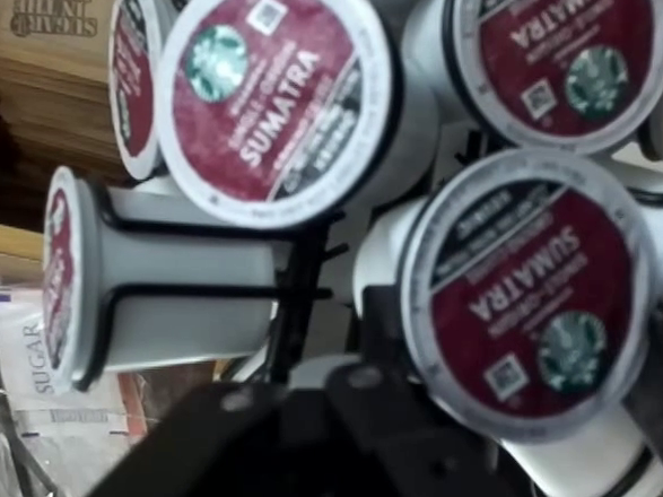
As the crow flies, the spot at pixel [520, 115] to the top coffee pod at [534, 277] is 3 centimeters.
As the crow flies, the spot at pixel [595, 241] to the spot at pixel [339, 331] is 6 centimeters.
As the crow flies, the spot at pixel [255, 208] to the spot at pixel [619, 277] is 7 centimeters.
